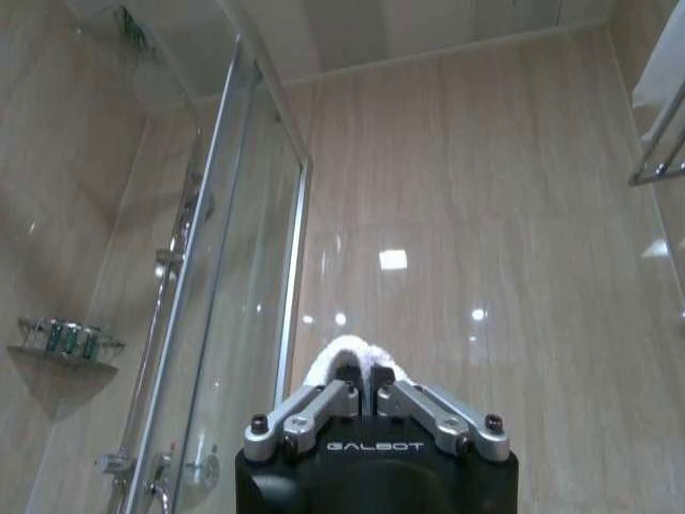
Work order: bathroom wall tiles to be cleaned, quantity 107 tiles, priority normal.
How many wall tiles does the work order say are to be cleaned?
107 tiles
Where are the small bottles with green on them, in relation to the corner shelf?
The small bottles are on the corner shelf.
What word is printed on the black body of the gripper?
GALBOT
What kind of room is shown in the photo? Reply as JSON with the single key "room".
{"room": "bathroom"}
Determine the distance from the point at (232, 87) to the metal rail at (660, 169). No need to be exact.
99 centimetres
